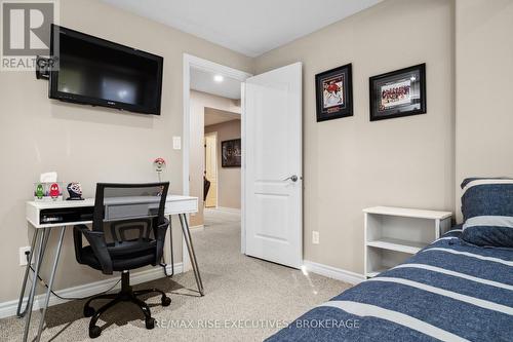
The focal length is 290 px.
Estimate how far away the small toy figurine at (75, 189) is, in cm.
213.5
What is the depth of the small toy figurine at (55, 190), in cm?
204.9
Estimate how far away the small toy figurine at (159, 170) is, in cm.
277.1
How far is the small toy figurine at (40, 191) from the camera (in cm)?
204.1
